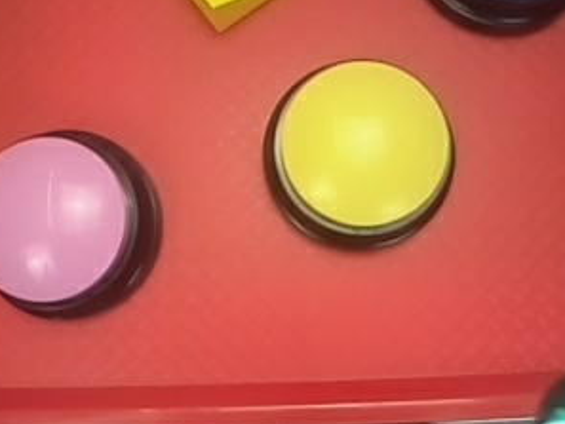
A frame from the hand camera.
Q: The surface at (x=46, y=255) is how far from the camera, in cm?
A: about 26.2 cm
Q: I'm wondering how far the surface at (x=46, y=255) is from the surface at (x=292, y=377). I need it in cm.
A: about 12.2 cm
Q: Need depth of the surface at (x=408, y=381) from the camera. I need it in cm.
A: about 28.8 cm
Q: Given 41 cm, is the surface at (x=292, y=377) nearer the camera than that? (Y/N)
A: Y
